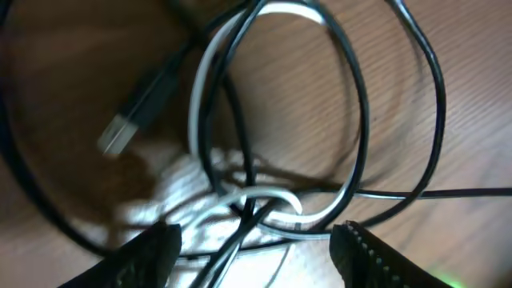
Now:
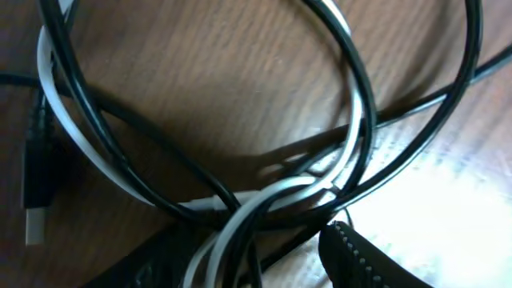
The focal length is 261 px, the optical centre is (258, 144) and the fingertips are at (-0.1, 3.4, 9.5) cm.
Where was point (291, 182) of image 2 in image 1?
[289, 198]
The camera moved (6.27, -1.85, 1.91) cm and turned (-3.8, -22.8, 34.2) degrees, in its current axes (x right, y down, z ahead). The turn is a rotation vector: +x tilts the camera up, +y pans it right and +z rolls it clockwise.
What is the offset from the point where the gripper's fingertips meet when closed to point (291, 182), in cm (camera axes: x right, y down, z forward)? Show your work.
In image 1: (289, 198)
Lens distortion: small
Without the rotation = (289, 198) rotated by (3.8, 22.8, -34.2) degrees = (424, 124)
Shift in x = 424 - 291 = 133 px
Pixels from centre = 424 - 258 = 166 px
Depth = (focal length × move right - pixels from centre × move ahead) / shift = (261 × 6.27 - 166 × 1.91) / 133 = (1636.47 - 317.06) / 133 = 1319.41 / 133 = 9.9 cm
Right of the camera = (x - centre x) × depth / focal length = (291 - 258) × 9.9 / 261 = 1.3 cm
Down from the camera = (y - centre y) × depth / focal length = (182 - 144) × 9.9 / 261 = 1.4 cm
Offset = (right, down, depth) - fingertips = (1.3, 1.4, 9.9) - (-0.1, 3.4, 9.5) = (1.4, -2.0, 0.4) cm
Between the fingers? maybe
